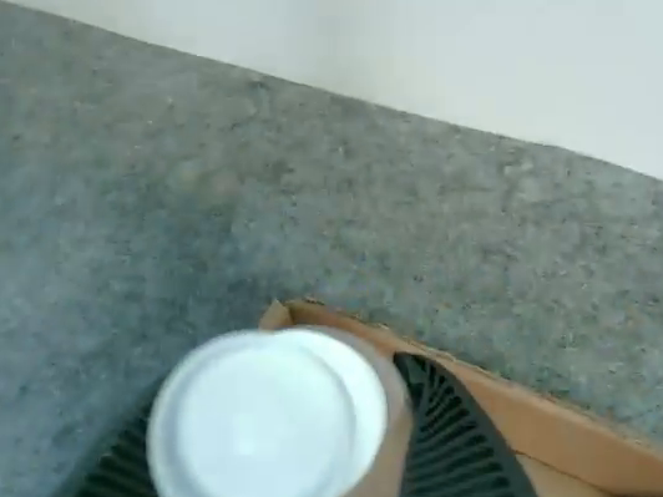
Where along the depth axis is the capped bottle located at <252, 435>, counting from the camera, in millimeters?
It's 74 mm away.
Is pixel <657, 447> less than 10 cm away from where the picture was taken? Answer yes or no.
no
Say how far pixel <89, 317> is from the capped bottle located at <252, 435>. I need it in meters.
0.177 m or so.
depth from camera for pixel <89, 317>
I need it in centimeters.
The camera is 22.8 cm from pixel <89, 317>.
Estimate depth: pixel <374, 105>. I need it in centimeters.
It's 28.9 cm away.
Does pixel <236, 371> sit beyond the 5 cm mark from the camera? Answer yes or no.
yes
